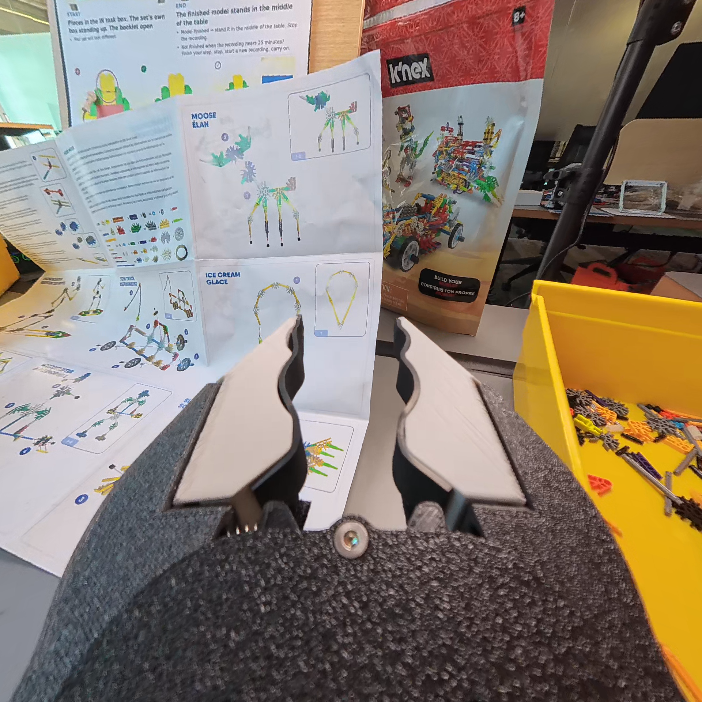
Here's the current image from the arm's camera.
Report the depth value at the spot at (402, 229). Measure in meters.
0.36 m.

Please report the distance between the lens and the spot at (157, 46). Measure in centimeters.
29 cm.

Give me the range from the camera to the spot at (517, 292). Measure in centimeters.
214 cm.

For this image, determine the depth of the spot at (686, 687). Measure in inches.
5 in.

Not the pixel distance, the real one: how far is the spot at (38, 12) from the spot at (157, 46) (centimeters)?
606 cm.

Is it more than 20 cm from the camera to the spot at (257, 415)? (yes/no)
No.

